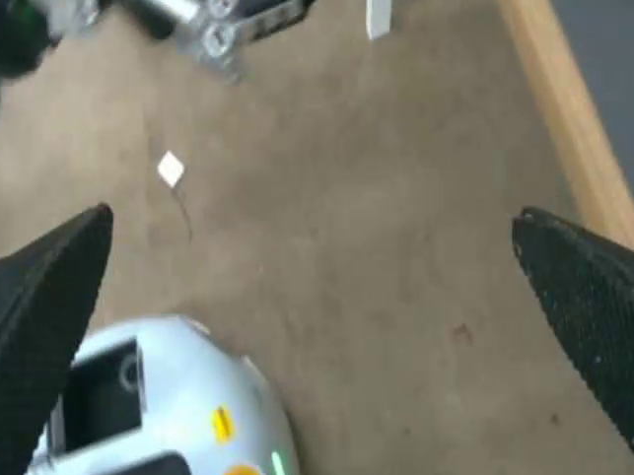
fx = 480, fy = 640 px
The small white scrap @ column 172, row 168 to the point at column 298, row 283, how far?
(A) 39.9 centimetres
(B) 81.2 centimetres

A

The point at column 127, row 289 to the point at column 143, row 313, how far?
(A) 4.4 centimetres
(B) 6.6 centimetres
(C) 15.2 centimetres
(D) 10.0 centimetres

B

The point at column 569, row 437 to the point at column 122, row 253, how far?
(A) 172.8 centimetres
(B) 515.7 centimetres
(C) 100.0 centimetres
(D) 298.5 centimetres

C

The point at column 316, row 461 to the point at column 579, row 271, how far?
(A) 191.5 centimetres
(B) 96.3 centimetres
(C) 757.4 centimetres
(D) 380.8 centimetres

B

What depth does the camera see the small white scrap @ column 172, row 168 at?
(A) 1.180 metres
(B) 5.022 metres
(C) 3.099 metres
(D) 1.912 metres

A

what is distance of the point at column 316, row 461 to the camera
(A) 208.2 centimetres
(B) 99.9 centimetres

B

